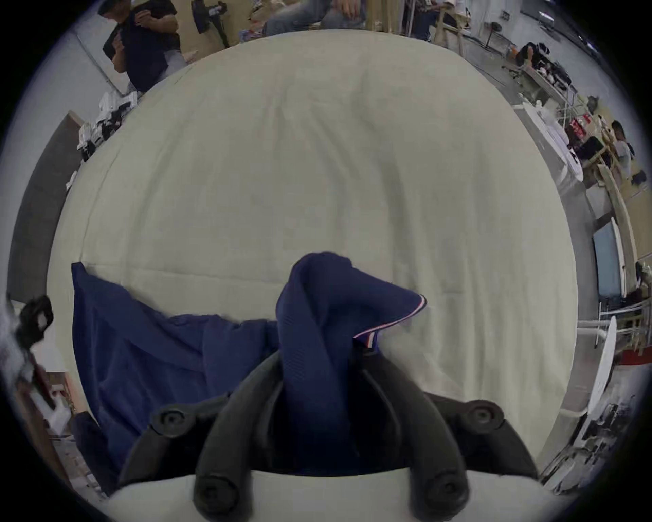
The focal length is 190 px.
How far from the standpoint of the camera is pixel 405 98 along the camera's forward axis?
0.232m

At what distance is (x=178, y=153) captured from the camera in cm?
22.5

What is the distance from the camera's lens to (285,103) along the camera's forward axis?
9.41 inches
